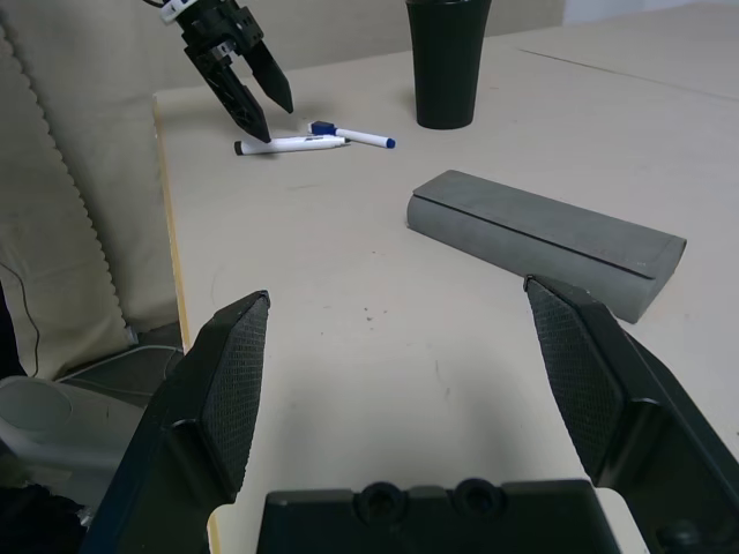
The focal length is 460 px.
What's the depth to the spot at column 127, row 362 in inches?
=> 44.2 inches
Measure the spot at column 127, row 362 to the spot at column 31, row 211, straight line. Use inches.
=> 16.1 inches
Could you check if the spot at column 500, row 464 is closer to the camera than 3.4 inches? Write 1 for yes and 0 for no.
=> 0
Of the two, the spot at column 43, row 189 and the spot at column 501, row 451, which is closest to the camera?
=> the spot at column 501, row 451
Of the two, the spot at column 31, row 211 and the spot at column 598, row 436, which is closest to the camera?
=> the spot at column 598, row 436
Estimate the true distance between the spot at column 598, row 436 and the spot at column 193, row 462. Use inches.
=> 3.0 inches
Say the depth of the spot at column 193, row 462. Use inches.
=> 3.3 inches
